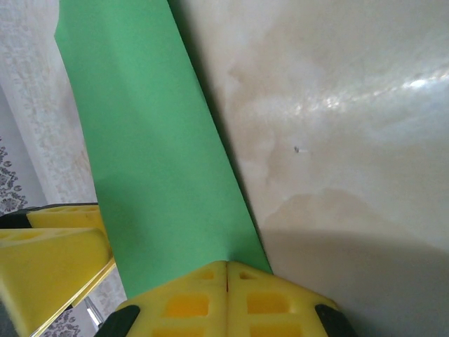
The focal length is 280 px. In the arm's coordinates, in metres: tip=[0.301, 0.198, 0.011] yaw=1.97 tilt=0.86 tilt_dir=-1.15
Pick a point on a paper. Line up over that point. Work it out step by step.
Paper: pixel (154, 154)
Where the gripper would land: (233, 271)
Error right in the picture ≈ -0.033 m
Error up in the picture ≈ 0.035 m
Picture right, in the arm's axes = (cos(yaw), sin(yaw)) = (cos(1.97), sin(1.97)) = (-0.389, 0.921)
Picture up, in the arm's axes = (-sin(yaw), cos(yaw)) = (-0.921, -0.389)
Move = error right × picture right + error up × picture up = -0.033 × (-0.389, 0.921) + 0.035 × (-0.921, -0.389) = (-0.019, -0.044) m
Goal = tip + move = (0.301, 0.198) + (-0.019, -0.044) = (0.282, 0.154) m
Length of the move = √((-0.019)² + (-0.044)²) = 0.048 m
Lined up already (within 0.02 m)? 0.048 ≥ 0.02, so no
